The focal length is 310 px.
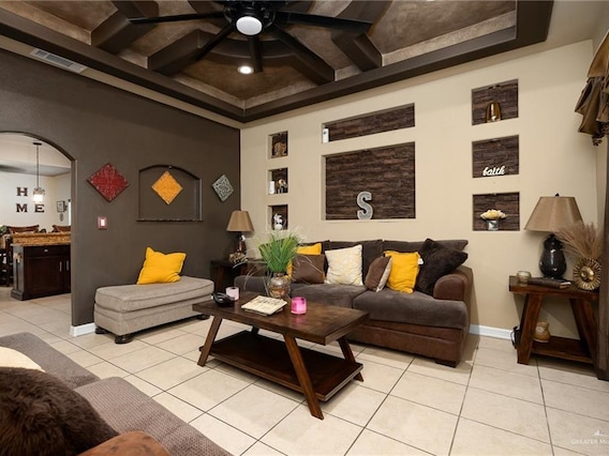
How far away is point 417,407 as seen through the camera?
2.09 meters

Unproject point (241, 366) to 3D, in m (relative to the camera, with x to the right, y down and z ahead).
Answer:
(-0.49, 1.07, 2.36)

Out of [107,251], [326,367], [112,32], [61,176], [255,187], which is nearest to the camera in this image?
[326,367]

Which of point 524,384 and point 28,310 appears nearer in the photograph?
point 524,384

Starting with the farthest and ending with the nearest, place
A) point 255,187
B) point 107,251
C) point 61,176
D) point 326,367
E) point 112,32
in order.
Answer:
point 61,176 → point 255,187 → point 107,251 → point 112,32 → point 326,367

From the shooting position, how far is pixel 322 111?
453 centimetres

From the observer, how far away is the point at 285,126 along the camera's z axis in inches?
193

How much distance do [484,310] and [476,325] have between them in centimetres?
19

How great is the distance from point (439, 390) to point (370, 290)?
44.9 inches

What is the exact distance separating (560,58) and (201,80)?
4.23 m

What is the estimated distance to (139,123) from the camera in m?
3.94

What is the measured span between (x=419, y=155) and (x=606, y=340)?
2363 millimetres

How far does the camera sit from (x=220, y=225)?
16.8ft

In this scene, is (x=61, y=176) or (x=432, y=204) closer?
(x=432, y=204)

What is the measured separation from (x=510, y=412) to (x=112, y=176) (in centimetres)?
440

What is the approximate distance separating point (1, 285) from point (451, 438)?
8308 mm

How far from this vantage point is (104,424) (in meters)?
0.74

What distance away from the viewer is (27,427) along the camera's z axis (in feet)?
1.91

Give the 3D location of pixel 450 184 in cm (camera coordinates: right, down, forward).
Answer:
(166, -50, 363)

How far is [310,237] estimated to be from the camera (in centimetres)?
464

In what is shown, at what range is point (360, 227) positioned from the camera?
13.9 ft

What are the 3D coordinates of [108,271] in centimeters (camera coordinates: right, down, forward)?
(-237, 52, 363)
